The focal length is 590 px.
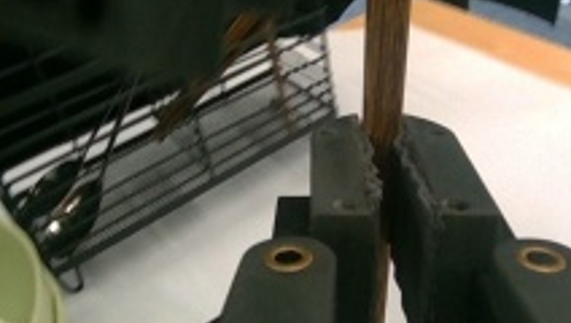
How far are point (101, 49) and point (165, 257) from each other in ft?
0.899

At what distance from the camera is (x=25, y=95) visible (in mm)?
275

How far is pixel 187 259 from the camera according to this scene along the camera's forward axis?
35.3 centimetres

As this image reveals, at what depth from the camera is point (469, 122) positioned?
0.413 meters

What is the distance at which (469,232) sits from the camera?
70 millimetres

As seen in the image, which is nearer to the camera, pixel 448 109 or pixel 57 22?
pixel 57 22

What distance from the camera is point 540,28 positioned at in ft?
5.754

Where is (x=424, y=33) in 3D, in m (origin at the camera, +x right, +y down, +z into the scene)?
(0.128, -0.117, 0.524)

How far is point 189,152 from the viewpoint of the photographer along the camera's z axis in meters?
0.424

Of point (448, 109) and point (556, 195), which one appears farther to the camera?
point (448, 109)

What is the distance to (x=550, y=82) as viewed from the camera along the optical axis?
438mm

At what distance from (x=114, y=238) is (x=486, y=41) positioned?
375mm

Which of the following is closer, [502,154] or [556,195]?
[556,195]

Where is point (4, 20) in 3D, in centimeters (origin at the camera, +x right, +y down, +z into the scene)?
(-4.8, -2.4, 10.2)

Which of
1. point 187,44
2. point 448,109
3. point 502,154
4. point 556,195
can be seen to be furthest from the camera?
point 448,109

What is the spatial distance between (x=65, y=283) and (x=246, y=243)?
0.343 ft

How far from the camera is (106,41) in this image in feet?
0.313

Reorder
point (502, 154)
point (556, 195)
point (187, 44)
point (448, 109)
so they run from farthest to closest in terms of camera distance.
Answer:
point (448, 109)
point (502, 154)
point (556, 195)
point (187, 44)

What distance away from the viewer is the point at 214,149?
0.423 metres

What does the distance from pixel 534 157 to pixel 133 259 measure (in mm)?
262

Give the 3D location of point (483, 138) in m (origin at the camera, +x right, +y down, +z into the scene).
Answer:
(0.138, -0.016, 0.397)

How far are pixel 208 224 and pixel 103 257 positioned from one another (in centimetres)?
6.5

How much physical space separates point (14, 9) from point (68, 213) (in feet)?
0.840
